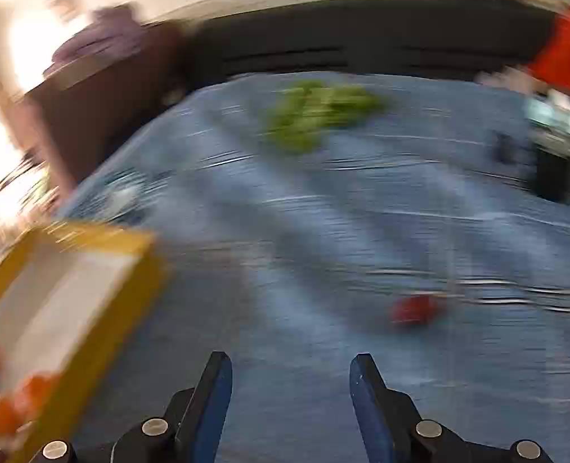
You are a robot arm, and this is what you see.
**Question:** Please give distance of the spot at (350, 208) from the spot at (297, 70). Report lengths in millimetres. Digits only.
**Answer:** 1262

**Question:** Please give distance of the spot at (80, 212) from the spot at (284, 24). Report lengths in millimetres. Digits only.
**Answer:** 1271

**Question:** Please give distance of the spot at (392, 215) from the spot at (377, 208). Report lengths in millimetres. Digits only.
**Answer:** 15

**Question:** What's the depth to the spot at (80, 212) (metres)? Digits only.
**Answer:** 0.409

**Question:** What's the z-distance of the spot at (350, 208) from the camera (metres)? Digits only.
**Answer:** 0.297

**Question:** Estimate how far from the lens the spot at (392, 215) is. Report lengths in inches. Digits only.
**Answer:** 11.1

